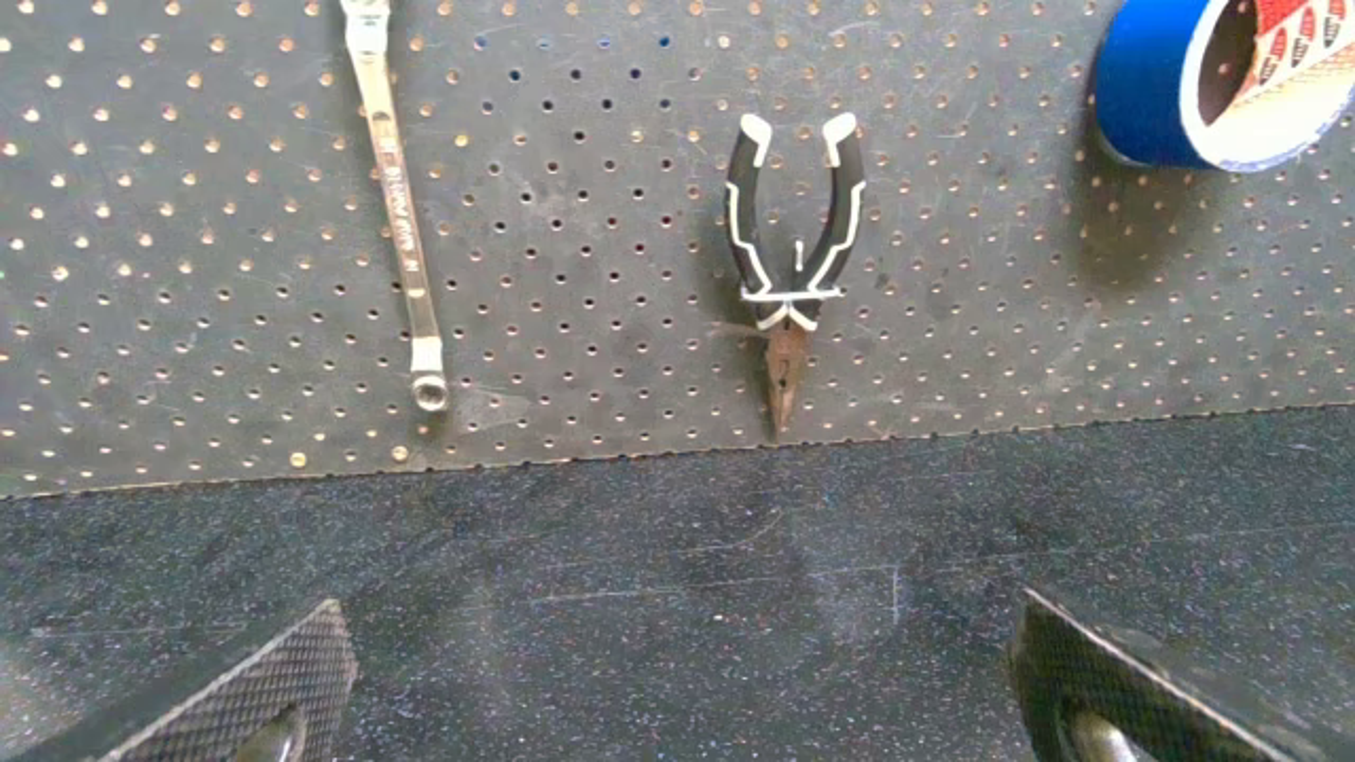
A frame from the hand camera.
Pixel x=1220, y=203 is 5in above the table.
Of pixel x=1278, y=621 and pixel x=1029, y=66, pixel x=1278, y=621 is lower.
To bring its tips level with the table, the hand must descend 6in.
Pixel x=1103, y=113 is 7in above the table.
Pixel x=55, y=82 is 8in above the table.
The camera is 9in above the table.
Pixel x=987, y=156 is 6in above the table.
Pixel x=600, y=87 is 7in above the table.
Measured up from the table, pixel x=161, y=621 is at 0in.
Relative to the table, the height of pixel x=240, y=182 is 6in.
